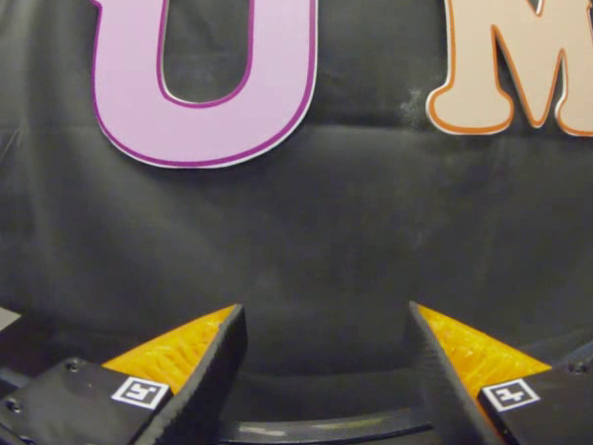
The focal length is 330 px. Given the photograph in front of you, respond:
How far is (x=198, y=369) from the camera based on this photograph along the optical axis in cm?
9.3

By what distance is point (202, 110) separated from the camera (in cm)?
29.8

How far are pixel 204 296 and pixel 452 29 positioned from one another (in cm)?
43.0

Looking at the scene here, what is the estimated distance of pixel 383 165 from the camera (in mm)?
307

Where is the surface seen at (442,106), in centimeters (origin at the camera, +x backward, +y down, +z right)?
(-27.1, -12.6, 13.9)

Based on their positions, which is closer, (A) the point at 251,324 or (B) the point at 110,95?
(B) the point at 110,95

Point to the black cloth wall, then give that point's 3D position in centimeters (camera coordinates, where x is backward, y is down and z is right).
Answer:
(330, 233), at (-33.4, 1.4, 3.4)

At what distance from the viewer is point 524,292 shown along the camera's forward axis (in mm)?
359

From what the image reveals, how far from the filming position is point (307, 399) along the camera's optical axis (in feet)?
1.35

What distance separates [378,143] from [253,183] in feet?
0.43

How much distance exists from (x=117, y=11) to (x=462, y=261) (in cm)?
53.9

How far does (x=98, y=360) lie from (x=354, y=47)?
0.62m

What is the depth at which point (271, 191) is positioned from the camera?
0.32 m

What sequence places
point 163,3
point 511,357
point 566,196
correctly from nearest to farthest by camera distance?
1. point 511,357
2. point 163,3
3. point 566,196

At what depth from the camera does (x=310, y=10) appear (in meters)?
0.26

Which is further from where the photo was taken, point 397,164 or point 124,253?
point 124,253

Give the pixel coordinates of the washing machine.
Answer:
(330, 434)

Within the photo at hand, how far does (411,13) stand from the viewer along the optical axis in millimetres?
254

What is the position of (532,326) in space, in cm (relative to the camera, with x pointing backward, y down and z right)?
(-38.0, 19.9, 35.1)
